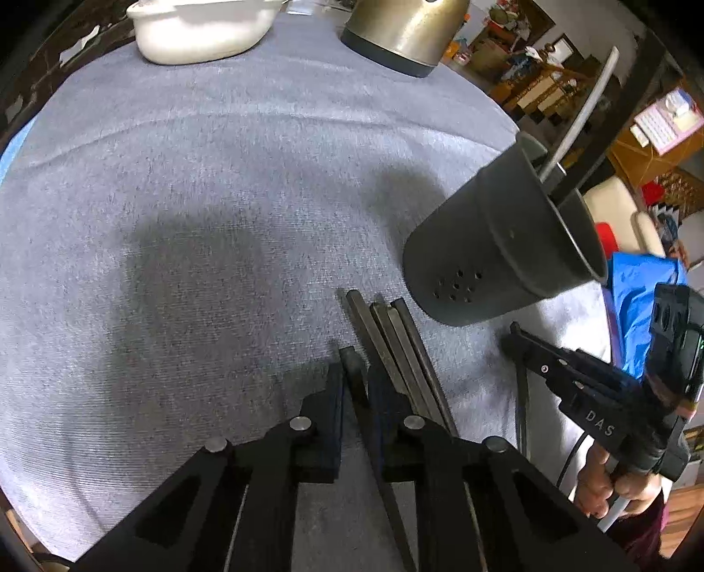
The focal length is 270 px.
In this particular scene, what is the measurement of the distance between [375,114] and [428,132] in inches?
2.86

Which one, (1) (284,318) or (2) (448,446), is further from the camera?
(1) (284,318)

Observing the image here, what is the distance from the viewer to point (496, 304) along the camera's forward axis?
0.454ft

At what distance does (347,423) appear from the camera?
14.2cm

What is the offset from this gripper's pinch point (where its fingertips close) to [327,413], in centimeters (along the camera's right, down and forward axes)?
(-0.8, 0.4, -4.3)

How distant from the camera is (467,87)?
0.429 meters

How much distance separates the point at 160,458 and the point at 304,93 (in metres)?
0.319

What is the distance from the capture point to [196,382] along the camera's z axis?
11.8 cm

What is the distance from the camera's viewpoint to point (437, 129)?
0.278m

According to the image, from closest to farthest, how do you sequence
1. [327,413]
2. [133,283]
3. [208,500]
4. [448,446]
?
[208,500], [448,446], [327,413], [133,283]

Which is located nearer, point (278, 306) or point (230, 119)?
point (278, 306)

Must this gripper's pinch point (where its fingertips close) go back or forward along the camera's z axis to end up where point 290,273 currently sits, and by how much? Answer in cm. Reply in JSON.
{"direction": "forward", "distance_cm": 2.5}

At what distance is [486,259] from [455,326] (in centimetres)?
7.6

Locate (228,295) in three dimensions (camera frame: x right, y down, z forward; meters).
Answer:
(-0.067, -0.004, 0.138)

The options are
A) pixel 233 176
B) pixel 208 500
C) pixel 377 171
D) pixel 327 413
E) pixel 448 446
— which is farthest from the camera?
pixel 377 171

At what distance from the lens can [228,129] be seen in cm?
16.7

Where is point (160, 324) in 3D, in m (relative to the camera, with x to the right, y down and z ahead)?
(-0.102, 0.012, 0.118)

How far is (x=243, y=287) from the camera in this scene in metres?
0.142

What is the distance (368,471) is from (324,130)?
261mm

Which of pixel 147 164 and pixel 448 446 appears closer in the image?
pixel 448 446

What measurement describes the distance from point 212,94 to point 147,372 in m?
0.239

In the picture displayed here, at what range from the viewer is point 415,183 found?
0.222 m

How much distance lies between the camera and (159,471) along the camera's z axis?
0.094 meters

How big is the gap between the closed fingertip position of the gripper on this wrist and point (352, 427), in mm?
39

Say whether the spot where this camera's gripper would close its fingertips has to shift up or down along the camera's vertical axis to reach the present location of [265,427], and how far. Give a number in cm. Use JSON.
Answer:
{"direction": "down", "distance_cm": 3.1}

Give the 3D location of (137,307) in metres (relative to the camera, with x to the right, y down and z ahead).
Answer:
(-0.117, 0.003, 0.114)

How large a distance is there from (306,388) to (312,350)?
0.84 inches
